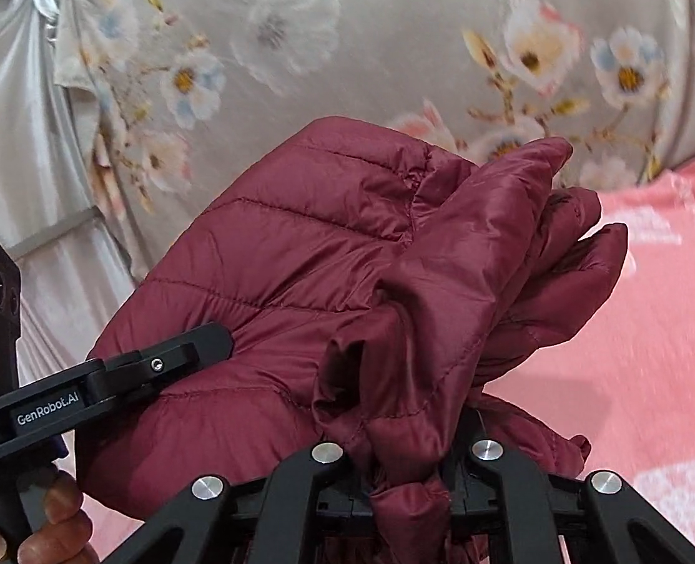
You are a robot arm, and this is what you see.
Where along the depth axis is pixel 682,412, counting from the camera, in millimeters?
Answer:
Relative to the camera, pixel 682,412 sits at a depth of 238 mm.
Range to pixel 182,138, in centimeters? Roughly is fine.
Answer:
The range from the camera to pixel 182,138 is 75 cm.
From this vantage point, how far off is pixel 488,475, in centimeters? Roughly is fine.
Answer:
Seen from the camera, pixel 488,475 lies at a depth of 7 cm.
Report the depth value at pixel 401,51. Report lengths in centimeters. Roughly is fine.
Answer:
The range from the camera to pixel 401,51 is 57 cm.
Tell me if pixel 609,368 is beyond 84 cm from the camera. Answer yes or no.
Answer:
No.
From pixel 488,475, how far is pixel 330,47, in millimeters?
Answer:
distance from pixel 488,475 to pixel 330,47 is roughly 680 mm
